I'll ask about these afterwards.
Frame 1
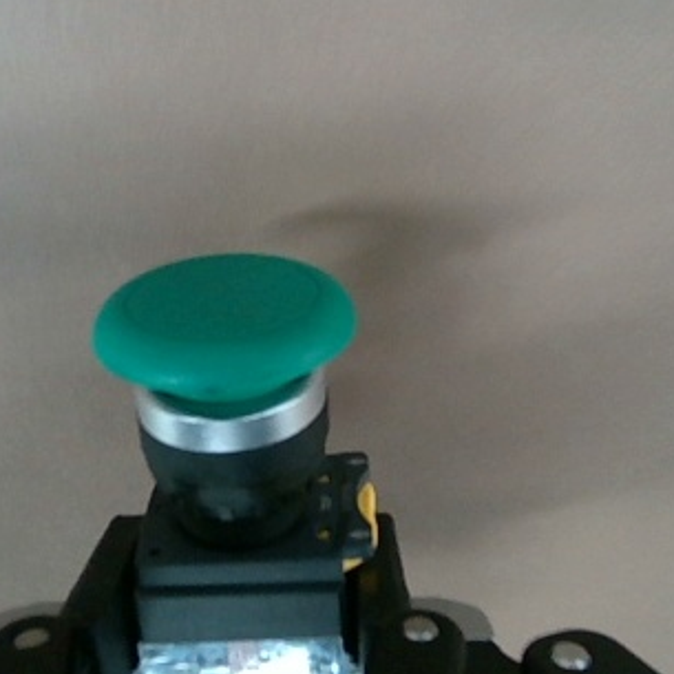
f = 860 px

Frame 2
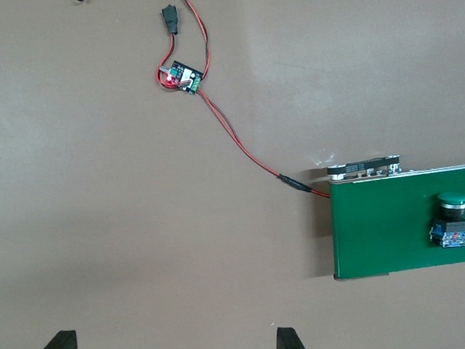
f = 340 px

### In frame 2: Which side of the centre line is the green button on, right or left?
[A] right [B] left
[A]

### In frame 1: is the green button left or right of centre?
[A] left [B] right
[A]

